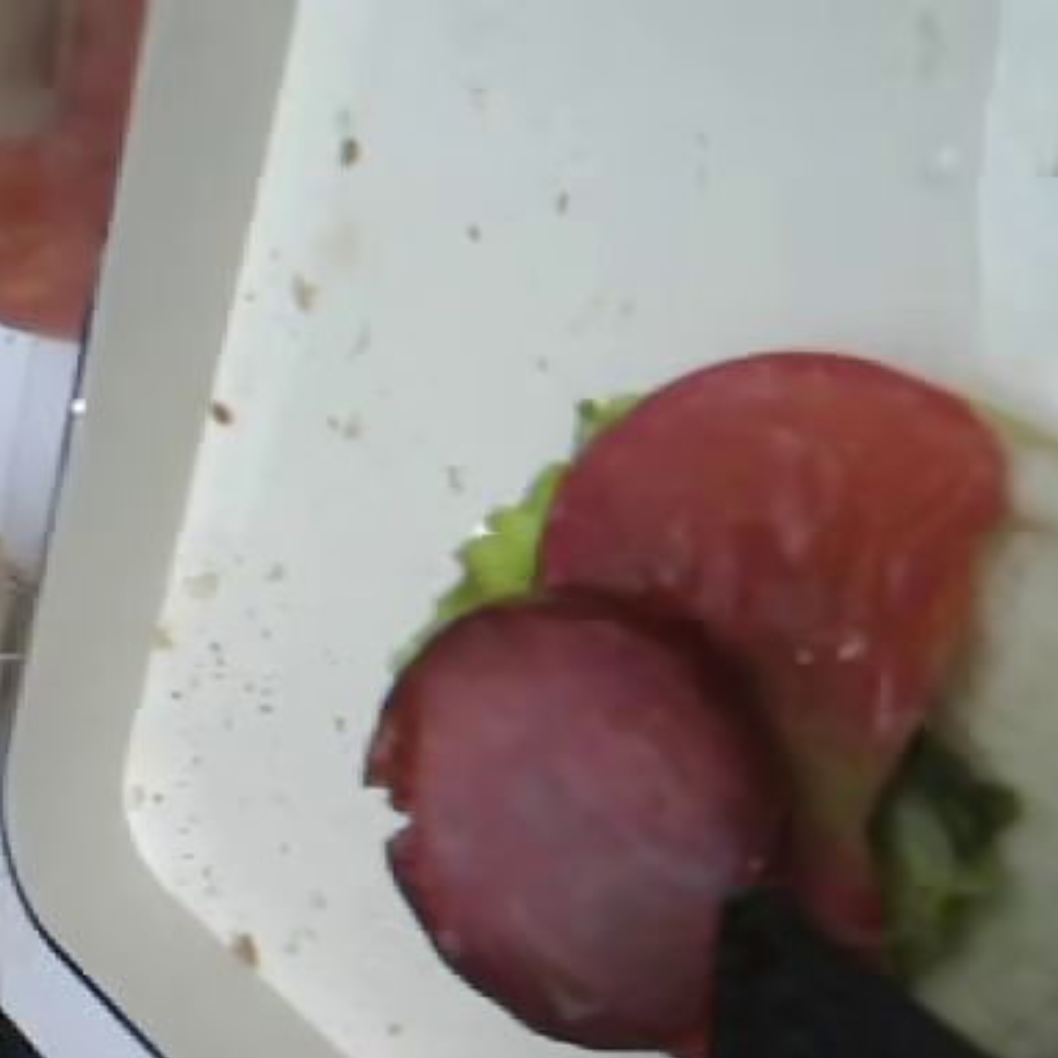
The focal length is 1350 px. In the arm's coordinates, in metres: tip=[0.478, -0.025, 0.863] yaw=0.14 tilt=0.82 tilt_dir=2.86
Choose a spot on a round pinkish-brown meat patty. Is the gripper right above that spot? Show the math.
Round pinkish-brown meat patty: at (577, 815)
Where the gripper would land: (657, 889)
Offset right in the image ~ -0.010 m
Offset up in the image ~ 0.007 m
Image right, in the arm's axes = (cos(yaw), sin(yaw)) = (cos(0.14), sin(0.14)) = (0.990, 0.140)
Image up, in the arm's axes = (-sin(yaw), cos(yaw)) = (-0.140, 0.990)
Move = offset right * image right + offset up * image up = -0.010 * (0.990, 0.140) + 0.007 * (-0.140, 0.990) = (-0.011, 0.006) m
New position = tip + move = (0.478, -0.025) + (-0.011, 0.006) = (0.467, -0.019) m
Length of the move = sqrt((-0.011)**2 + 0.006**2) = 0.013 m
Lined up (within 0.02 m)? 0.013 < 0.02, so yes
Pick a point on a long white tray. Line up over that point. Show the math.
Long white tray: at (131, 696)
Where the gripper would land: (657, 889)
Offset right in the image ~ -0.142 m
Offset up in the image ~ 0.006 m
Image right, in the arm's axes = (cos(yaw), sin(yaw)) = (cos(0.14), sin(0.14)) = (0.990, 0.140)
Image up, in the arm's axes = (-sin(yaw), cos(yaw)) = (-0.140, 0.990)
Move = offset right * image right + offset up * image up = -0.142 * (0.990, 0.140) + 0.006 * (-0.140, 0.990) = (-0.141, -0.014) m
New position = tip + move = (0.478, -0.025) + (-0.141, -0.014) = (0.337, -0.039) m
Length of the move = sqrt((-0.141)**2 + (-0.014)**2) = 0.142 m
Lined up before moving (within 0.02 m)? 0.142 >= 0.02, so no
